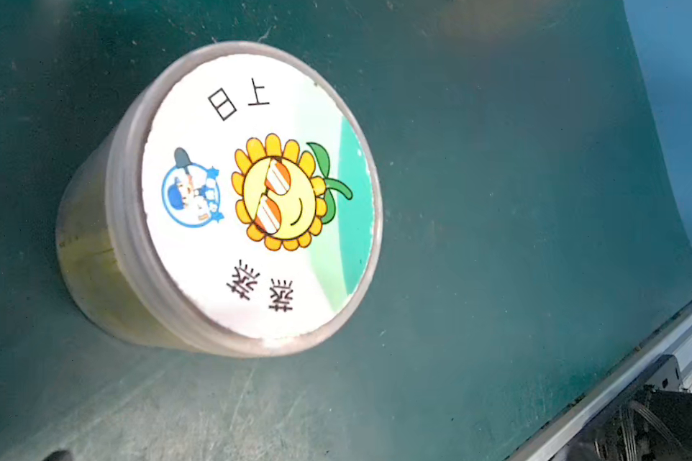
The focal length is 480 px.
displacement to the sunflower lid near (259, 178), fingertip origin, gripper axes left 0.016m, then up 0.029m, then forward 0.051m
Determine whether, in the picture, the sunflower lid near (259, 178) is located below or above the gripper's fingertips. above
